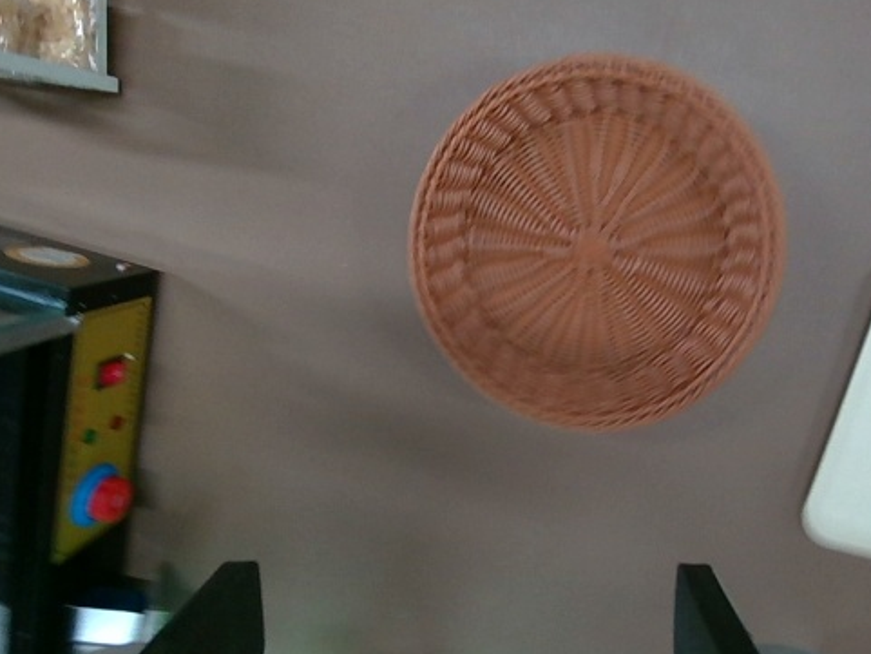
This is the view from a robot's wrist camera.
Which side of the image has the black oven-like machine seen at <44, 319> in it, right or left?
left
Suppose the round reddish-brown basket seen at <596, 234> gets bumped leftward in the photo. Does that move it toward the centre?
yes
